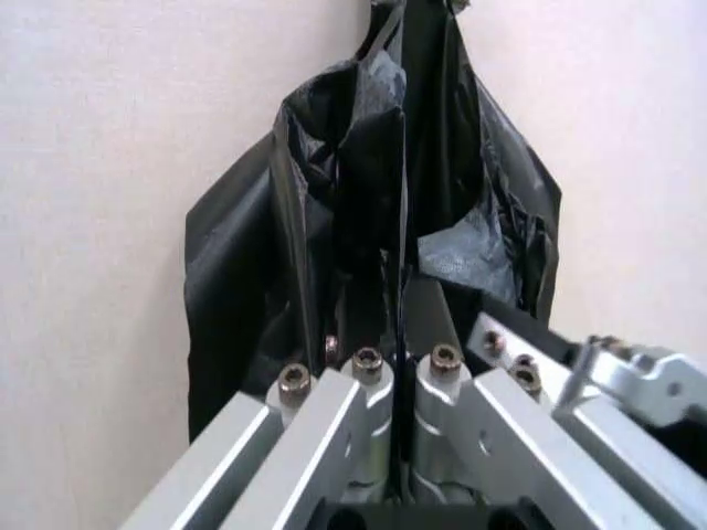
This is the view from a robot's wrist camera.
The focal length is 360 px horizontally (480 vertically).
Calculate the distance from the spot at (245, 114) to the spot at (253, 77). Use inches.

0.6 in

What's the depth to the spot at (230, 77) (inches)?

7.6 in

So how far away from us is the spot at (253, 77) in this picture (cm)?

19.9 cm

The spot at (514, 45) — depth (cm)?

26.6 cm

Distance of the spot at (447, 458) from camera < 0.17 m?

yes

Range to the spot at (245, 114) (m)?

0.201 m

